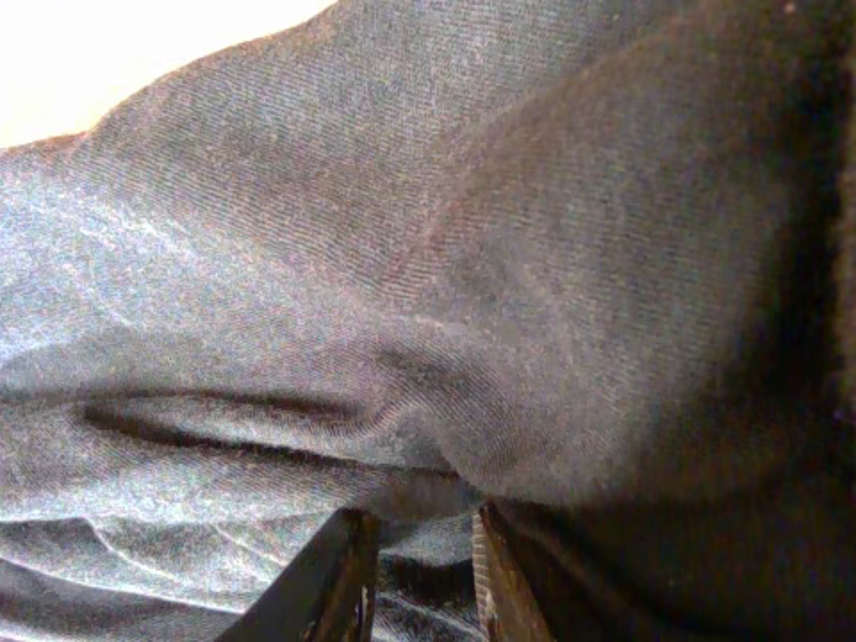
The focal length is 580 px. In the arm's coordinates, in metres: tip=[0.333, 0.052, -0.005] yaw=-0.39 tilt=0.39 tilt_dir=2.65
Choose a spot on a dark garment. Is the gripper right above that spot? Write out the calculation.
Dark garment: pixel (405, 277)
Where the gripper would land: (425, 530)
Error right in the image ~ -0.004 m
Error up in the image ~ 0.042 m
Image right, in the arm's axes = (cos(yaw), sin(yaw)) = (cos(-0.39), sin(-0.39)) = (0.925, -0.380)
Image up, in the arm's axes = (-sin(yaw), cos(yaw)) = (0.380, 0.925)
Move = error right * image right + error up * image up = -0.004 * (0.925, -0.380) + 0.042 * (0.380, 0.925) = (0.012, 0.040) m
Goal = tip + move = (0.333, 0.052) + (0.012, 0.040) = (0.345, 0.092) m
Length of the move = sqrt(0.012**2 + 0.040**2) = 0.042 m
Lined up (within 0.02 m)? 0.042 >= 0.02, so no
